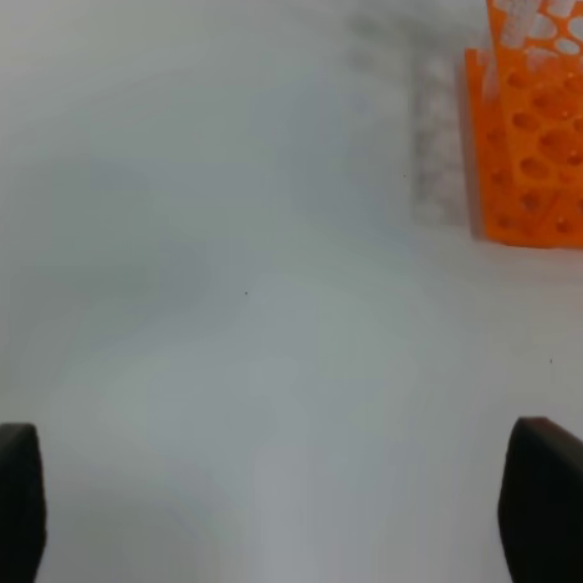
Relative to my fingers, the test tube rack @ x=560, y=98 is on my right.
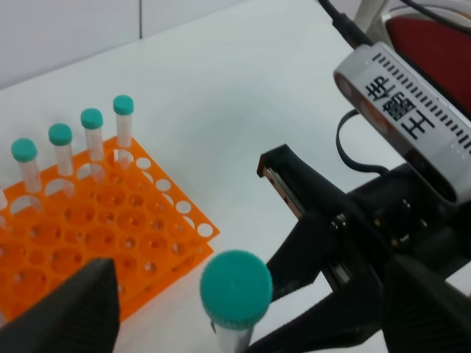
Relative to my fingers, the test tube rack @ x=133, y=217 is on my left.
